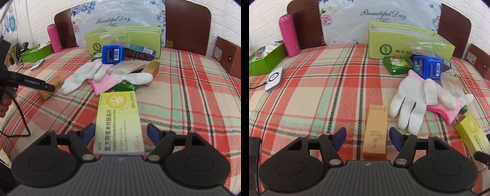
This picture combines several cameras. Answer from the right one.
Please identify which of the plaid-covered bed at x=324, y=78 and the point at x=441, y=90 is nearest the camera. Use a full sentence.
=> Looking at the plaid-covered bed at x=324, y=78 and the point at x=441, y=90, the camera sits closer to the point at x=441, y=90.
Judging from the image, how far is the plaid-covered bed at x=324, y=78 from the point at x=441, y=90? (Unit: centimetres) Use a full sentence.
=> In the real scene, the plaid-covered bed at x=324, y=78 and the point at x=441, y=90 are separated by 26.5cm, point to point.
Under 30cm from the camera, the point at x=425, y=118?
=> yes
